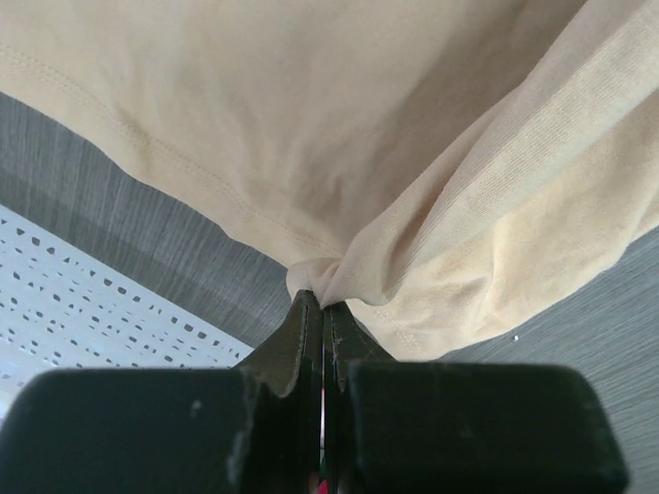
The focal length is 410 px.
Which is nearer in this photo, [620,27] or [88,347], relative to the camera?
[620,27]

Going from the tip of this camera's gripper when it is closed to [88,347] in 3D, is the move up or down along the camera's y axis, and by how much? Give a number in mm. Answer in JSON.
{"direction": "down", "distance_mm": 56}

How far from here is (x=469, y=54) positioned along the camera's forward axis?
0.143 metres

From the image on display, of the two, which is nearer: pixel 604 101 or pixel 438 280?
pixel 604 101

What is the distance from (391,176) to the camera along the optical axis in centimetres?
17.7

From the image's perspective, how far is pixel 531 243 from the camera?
0.564 ft

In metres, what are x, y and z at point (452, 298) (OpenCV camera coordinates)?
(0.057, 0.023, 0.190)

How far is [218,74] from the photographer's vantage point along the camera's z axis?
0.543ft

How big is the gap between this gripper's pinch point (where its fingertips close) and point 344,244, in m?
0.060

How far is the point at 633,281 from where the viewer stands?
18.5 cm

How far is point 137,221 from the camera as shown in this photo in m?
0.224

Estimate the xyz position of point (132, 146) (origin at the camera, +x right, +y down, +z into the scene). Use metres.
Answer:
(-0.094, -0.049, 0.190)

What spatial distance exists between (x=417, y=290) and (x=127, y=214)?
16.2 cm

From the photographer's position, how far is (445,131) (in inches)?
6.35

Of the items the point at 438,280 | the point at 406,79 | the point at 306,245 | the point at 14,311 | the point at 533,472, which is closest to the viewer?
the point at 533,472

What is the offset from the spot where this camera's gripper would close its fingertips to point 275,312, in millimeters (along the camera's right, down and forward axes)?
(-30, 20, 97)

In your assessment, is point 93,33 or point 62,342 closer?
point 93,33

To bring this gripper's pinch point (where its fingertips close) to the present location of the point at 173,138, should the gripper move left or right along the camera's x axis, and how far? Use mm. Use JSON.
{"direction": "left", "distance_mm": 70}

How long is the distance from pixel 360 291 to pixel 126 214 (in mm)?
154

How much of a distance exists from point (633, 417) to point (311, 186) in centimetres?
23.5

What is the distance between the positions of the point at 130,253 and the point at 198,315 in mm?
58

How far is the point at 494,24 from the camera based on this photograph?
0.446ft

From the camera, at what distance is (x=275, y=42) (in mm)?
154

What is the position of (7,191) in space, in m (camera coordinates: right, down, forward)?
(-0.186, -0.033, 0.230)

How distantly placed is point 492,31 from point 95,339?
310 millimetres

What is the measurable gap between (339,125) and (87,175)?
0.140 meters

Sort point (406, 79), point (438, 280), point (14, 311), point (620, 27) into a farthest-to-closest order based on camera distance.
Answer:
point (14, 311), point (438, 280), point (406, 79), point (620, 27)
